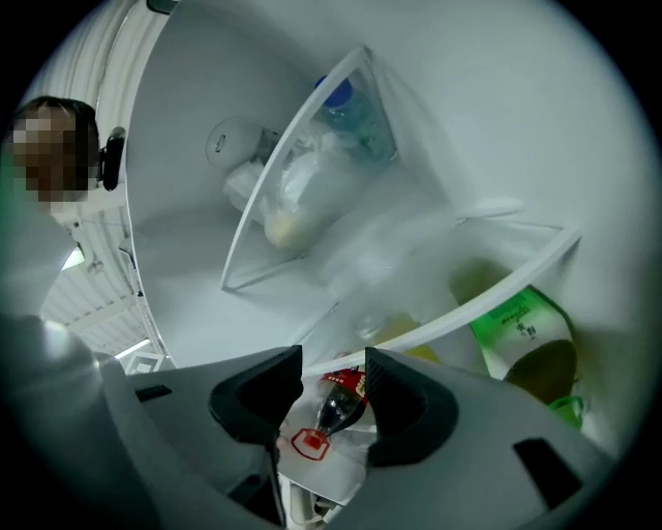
Q1. What distance is the spot at pixel column 451, row 226 from the camera at? (in millimeters) Answer in JSON.
A1. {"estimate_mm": 285}

Q2. Please tell me the depth of the spot at pixel column 374, row 314 as seen from the camera. (in millimeters) Answer in JSON.
A2. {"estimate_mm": 420}

Q3. How much distance lies between the spot at pixel column 228, row 244 and the spot at pixel column 372, row 304, point to point? (in millimeters) Answer in JSON.
A3. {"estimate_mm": 417}

Q4. In this picture, how far from the camera is the spot at pixel column 296, row 216? (in millimeters) Answer in JSON.
A4. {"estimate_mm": 280}

Q5. Which of the spot at pixel column 372, row 304 and the spot at pixel column 228, row 244 is at the greater distance from the camera? Answer in JSON.
A5. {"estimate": "spot at pixel column 372, row 304"}

Q6. Need depth of the spot at pixel column 386, row 364 from the camera. (in millimeters) Answer in JSON.
A6. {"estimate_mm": 79}

